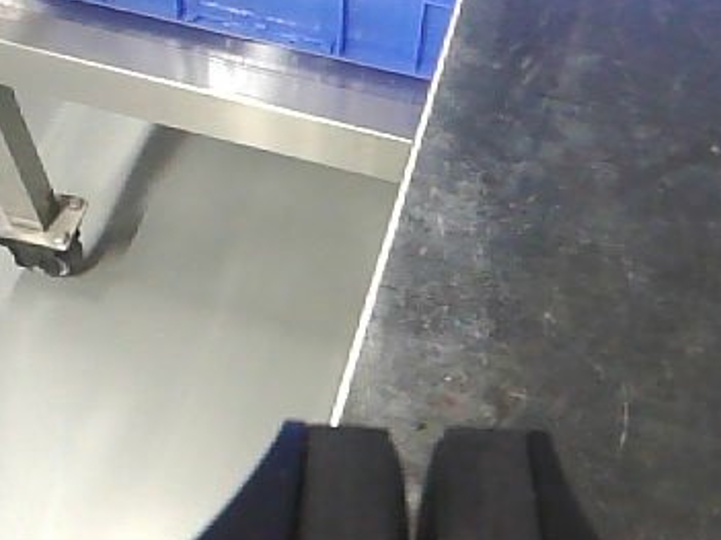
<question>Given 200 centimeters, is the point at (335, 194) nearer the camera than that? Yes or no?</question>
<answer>yes</answer>
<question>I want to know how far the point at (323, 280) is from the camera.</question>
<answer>123.9 centimeters</answer>
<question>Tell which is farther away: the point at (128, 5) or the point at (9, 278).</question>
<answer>the point at (9, 278)</answer>
